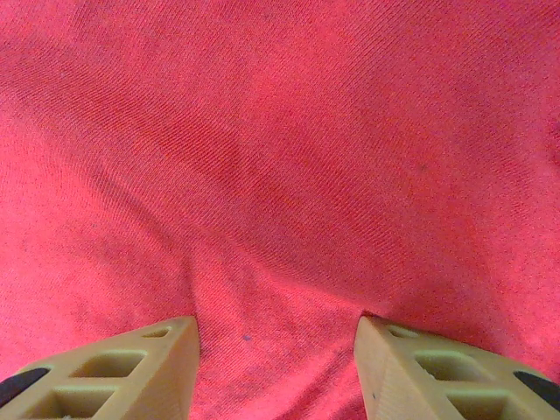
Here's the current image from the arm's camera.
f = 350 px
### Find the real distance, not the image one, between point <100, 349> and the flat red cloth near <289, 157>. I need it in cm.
Roughly 5.7 cm.

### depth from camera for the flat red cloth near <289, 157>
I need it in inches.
Roughly 2.9 in.

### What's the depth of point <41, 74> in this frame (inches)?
Roughly 2.9 in.

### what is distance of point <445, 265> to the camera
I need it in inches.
Roughly 3.1 in.

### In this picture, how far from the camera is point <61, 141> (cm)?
Roughly 7.6 cm.

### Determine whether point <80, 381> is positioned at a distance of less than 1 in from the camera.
No.

